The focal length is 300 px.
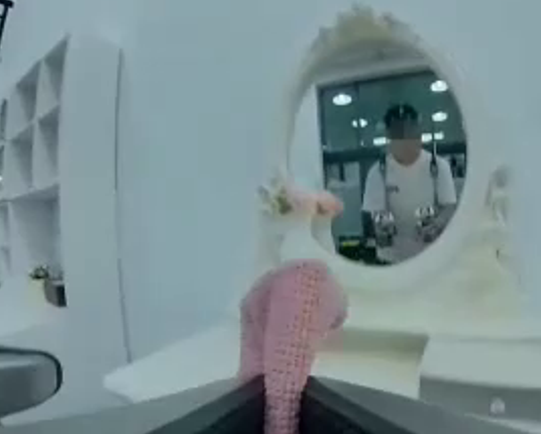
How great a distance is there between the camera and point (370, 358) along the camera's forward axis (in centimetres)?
58.6

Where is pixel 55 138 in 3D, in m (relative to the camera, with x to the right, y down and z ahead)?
(-0.941, -0.349, 1.181)

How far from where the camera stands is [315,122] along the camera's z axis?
81.4 centimetres

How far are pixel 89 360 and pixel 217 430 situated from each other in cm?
131.4

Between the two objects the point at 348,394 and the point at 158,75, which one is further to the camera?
the point at 158,75

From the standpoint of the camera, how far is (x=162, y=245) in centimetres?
105.7

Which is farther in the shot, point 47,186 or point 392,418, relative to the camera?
point 47,186

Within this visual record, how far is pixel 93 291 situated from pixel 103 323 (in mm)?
142

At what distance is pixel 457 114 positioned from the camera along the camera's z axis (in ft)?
2.054

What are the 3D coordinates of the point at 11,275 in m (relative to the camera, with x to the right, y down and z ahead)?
(-1.422, 0.302, 1.385)

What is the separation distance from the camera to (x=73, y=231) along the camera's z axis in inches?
41.87

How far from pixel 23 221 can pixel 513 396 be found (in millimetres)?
2015

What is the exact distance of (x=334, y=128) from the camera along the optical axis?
0.798 meters

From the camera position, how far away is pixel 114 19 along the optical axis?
1.264 metres

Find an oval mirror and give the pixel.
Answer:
(390, 168)

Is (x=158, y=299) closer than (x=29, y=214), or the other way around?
(x=158, y=299)

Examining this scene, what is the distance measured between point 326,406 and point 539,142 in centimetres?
74.6

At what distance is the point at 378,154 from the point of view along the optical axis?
74.6 centimetres
